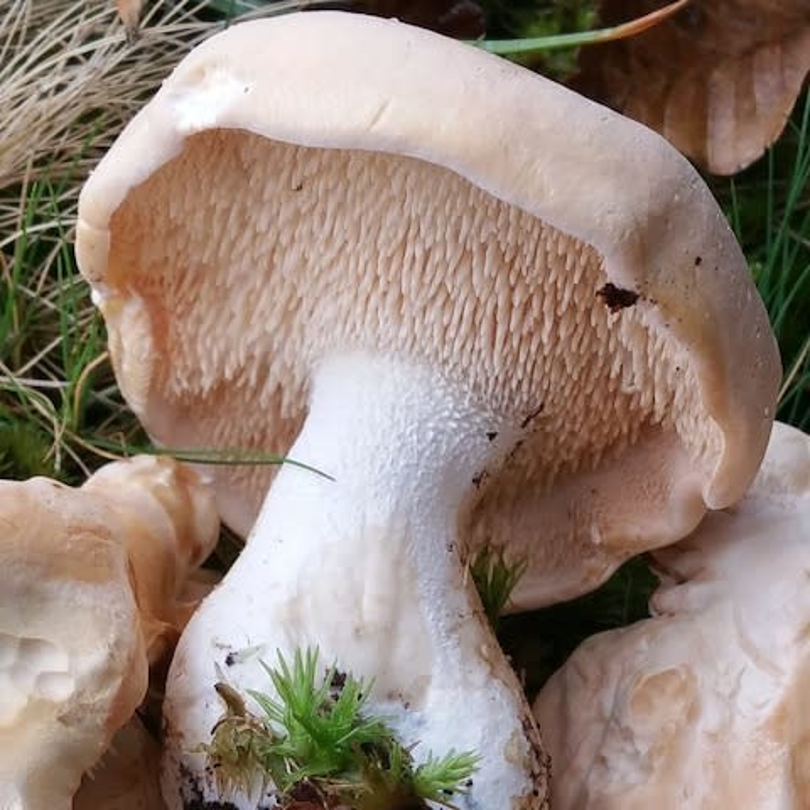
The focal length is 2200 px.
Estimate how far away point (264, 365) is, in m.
0.32
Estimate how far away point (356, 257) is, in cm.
29.3
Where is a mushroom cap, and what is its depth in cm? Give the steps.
Location: (436, 275)
Opposite edges: (112, 149), (770, 417)
Size in pixels = sqrt((770 - 112)^2 + (417 - 149)^2) = 710 px
Real size ≈ 9.3 cm
Distance = focal length * real size / size in pixels = 2200 * 9.3 / 710 = 28.8 cm
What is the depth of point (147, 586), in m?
0.29
